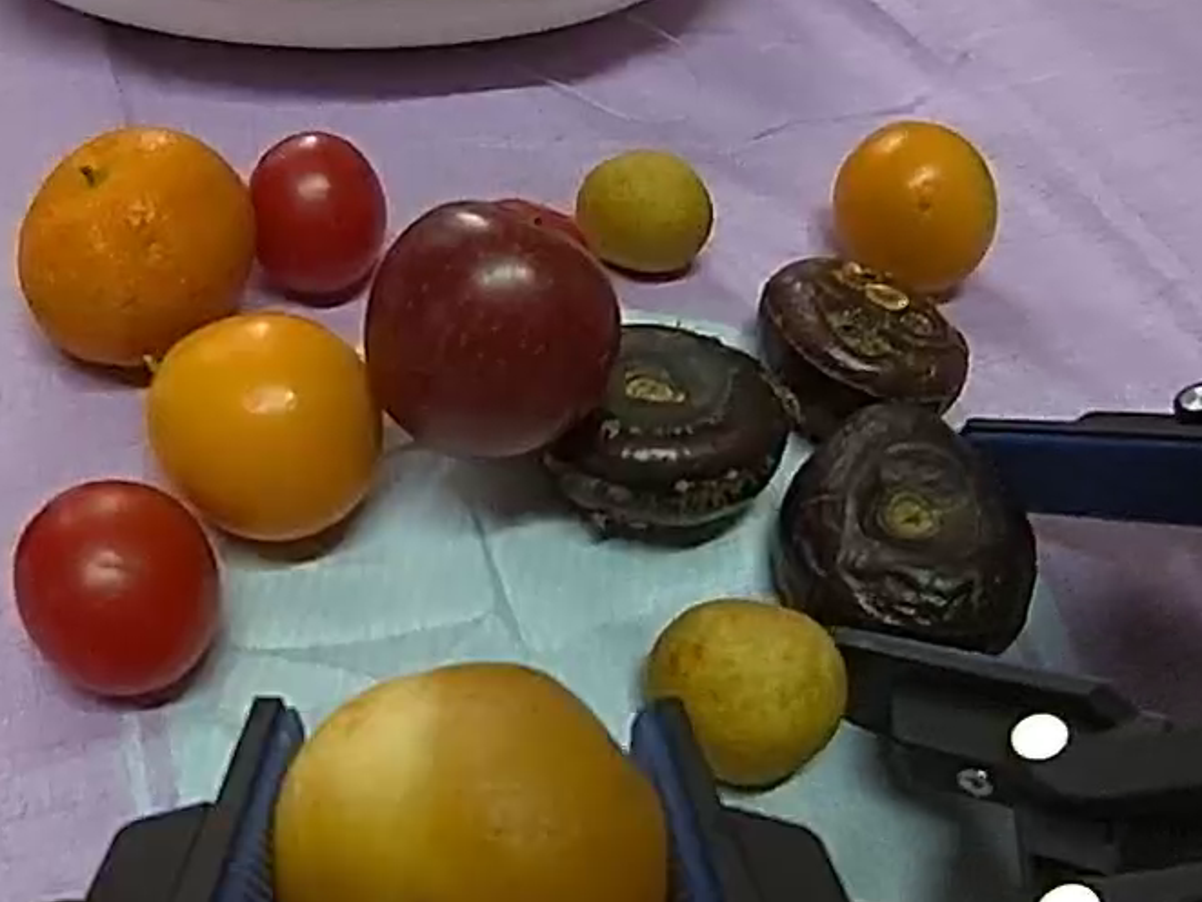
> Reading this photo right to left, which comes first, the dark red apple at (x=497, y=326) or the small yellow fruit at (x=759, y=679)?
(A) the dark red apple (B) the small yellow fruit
B
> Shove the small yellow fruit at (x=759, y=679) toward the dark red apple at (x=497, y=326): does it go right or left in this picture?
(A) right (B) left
B
